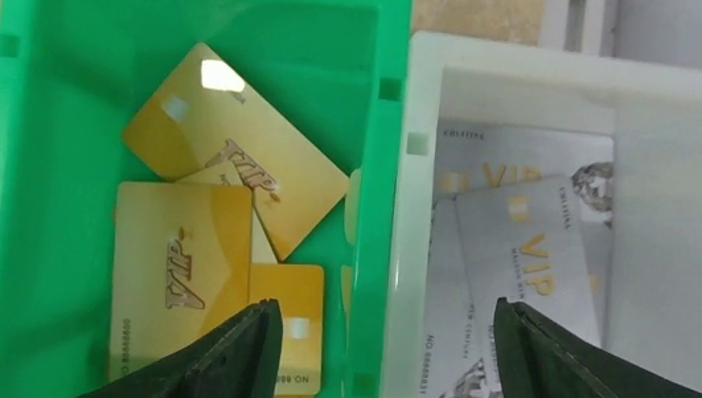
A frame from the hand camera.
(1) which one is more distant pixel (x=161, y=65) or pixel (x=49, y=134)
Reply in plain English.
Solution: Farther: pixel (x=161, y=65)
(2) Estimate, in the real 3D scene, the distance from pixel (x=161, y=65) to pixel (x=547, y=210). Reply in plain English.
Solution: Around 178 millimeters, point to point.
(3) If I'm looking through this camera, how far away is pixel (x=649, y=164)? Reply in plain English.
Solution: The depth is 232 millimeters.
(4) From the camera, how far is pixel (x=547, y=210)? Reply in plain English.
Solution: I'd estimate 256 millimeters.
